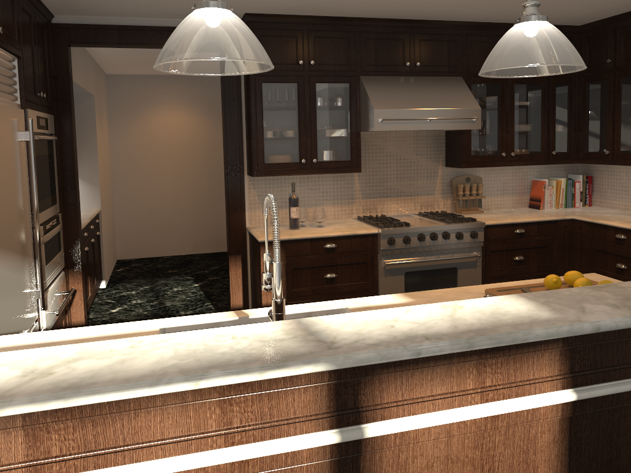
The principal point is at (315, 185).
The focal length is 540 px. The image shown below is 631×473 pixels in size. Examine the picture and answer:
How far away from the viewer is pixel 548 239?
4672mm

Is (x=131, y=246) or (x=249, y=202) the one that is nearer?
(x=249, y=202)

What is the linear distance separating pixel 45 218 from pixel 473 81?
3.51 metres

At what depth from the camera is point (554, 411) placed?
1.49 meters

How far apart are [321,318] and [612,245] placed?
3592 mm

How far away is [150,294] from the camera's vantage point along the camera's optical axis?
232 inches

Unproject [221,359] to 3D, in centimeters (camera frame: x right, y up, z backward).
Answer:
(-22, -42, -130)

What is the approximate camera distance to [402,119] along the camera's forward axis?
4202mm

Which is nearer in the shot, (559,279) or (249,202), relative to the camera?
(559,279)

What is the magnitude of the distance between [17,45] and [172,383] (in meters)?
2.62

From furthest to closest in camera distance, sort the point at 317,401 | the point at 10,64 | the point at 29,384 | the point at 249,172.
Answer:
the point at 249,172
the point at 10,64
the point at 317,401
the point at 29,384

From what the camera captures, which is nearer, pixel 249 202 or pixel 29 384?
pixel 29 384

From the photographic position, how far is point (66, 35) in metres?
4.10

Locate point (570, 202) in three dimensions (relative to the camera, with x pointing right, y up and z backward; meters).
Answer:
(2.44, -0.16, -5.21)

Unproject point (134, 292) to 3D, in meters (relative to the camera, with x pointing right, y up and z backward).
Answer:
(-1.99, -1.18, -5.95)

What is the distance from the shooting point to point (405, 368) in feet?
4.47

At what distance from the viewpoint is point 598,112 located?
4799 mm

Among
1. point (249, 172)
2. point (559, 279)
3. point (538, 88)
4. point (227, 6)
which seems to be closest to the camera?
point (227, 6)

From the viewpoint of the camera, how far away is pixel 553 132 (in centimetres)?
496

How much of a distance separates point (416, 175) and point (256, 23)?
196 cm

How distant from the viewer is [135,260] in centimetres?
760

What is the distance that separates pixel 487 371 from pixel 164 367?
2.72 feet

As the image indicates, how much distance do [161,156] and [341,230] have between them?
433 cm
